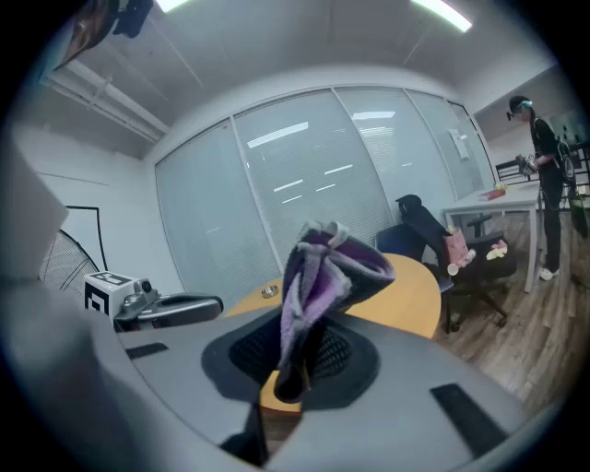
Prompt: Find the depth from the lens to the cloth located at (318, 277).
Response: Roughly 8.0 cm from the viewpoint.

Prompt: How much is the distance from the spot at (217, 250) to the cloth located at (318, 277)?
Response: I get 132.5 cm.

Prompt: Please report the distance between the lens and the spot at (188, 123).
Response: I'd estimate 110.1 cm.

